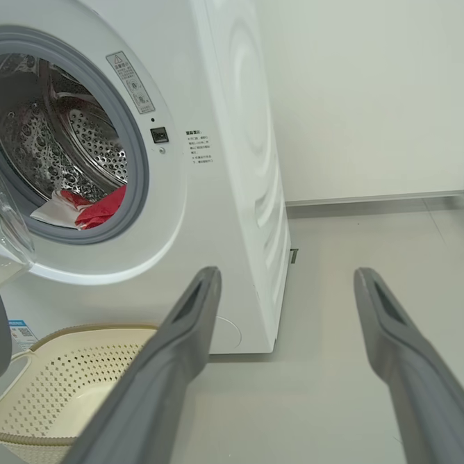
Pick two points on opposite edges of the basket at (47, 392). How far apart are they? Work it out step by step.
True span ≈ 24.6 cm
Edges: (7, 448), (96, 325)
Span in pixels = √((96 - 7)² + (448 - 325)²) = 152 px
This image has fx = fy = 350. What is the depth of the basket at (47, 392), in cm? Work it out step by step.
Distance = focal length · true span / span in pixels = 350 · 24.6 / 152 = 56.6 cm
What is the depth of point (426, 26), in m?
0.845
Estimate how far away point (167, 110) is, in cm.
46.5
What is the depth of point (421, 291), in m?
0.849
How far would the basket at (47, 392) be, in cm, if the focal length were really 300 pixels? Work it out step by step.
Distance = focal length · true span / span in pixels = 300 · 24.6 / 152 = 48.6 cm
